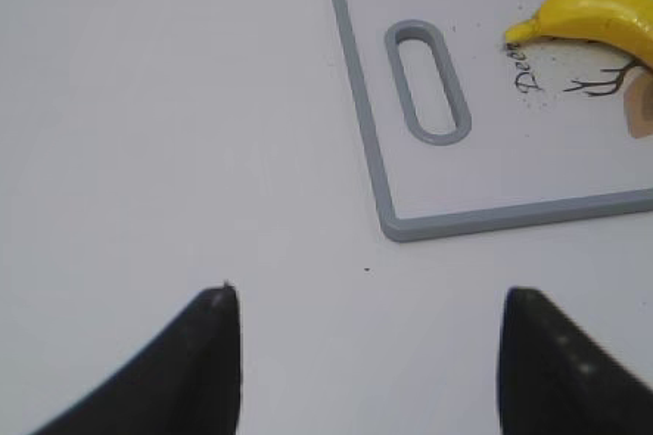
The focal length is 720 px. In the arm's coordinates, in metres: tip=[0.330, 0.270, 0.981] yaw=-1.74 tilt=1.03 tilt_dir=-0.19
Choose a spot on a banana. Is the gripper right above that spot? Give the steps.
Banana: pixel (625, 18)
Spot straight below the gripper: below the image
Offset right in the image ≈ 0.172 m
Offset up in the image ≈ 0.304 m
Image right, in the arm's axes = (cos(yaw), sin(yaw)) = (cos(-1.74), sin(-1.74)) = (-0.168, -0.986)
Image up, in the arm's axes = (-sin(yaw), cos(yaw)) = (0.986, -0.168)
Move = offset right · image right + offset up · image up = 0.172 · (-0.168, -0.986) + 0.304 · (0.986, -0.168) = (0.271, -0.221) m
New position = tip + move = (0.330, 0.270) + (0.271, -0.221) = (0.601, 0.049) m
Distance to move = √(0.271² + (-0.221)²) = 0.350 m
Lined up (within 0.02 m)? 0.350 ≥ 0.02, so no
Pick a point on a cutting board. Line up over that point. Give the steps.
Cutting board: pixel (485, 136)
Spot straight below the gripper: below the image
Offset right in the image ≈ 0.081 m
Offset up in the image ≈ 0.229 m
Image right, in the arm's axes = (cos(yaw), sin(yaw)) = (cos(-1.74), sin(-1.74)) = (-0.168, -0.986)
Image up, in the arm's axes = (-sin(yaw), cos(yaw)) = (0.986, -0.168)
Move = offset right · image right + offset up · image up = 0.081 · (-0.168, -0.986) + 0.229 · (0.986, -0.168) = (0.212, -0.118) m
New position = tip + move = (0.330, 0.270) + (0.212, -0.118) = (0.542, 0.152) m
Distance to move = √(0.212² + (-0.118)²) = 0.243 m
Lined up before the move (within 0.02 m)? 0.243 ≥ 0.02, so no
